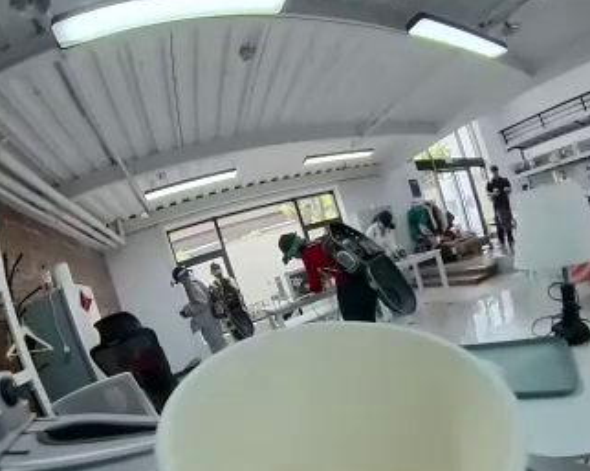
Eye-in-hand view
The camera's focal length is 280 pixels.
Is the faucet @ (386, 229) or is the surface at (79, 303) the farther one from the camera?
not in frame

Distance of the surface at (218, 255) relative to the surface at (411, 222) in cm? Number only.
373

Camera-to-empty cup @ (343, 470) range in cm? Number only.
8

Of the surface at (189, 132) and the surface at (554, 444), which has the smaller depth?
surface at (554, 444)

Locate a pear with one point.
not in frame

